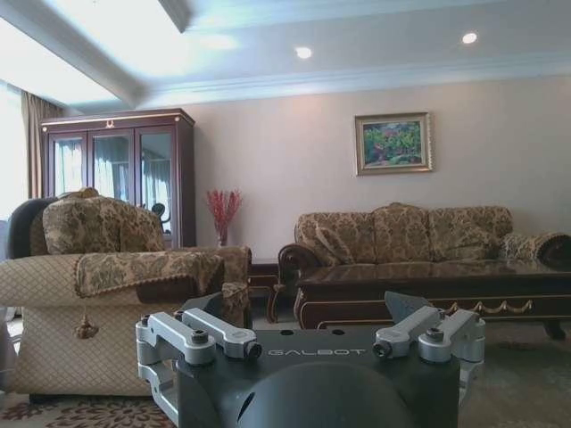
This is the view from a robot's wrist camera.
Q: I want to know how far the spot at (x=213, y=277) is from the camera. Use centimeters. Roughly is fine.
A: 153 cm
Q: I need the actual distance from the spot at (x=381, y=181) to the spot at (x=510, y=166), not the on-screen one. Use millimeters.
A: 1335 mm
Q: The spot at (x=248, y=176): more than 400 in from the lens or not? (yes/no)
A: No
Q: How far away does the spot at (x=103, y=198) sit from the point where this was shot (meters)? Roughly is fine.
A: 1.95 m
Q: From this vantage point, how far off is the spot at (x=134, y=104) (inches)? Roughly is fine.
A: 160 in
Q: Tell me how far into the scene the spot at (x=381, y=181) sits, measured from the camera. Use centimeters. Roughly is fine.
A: 376 cm
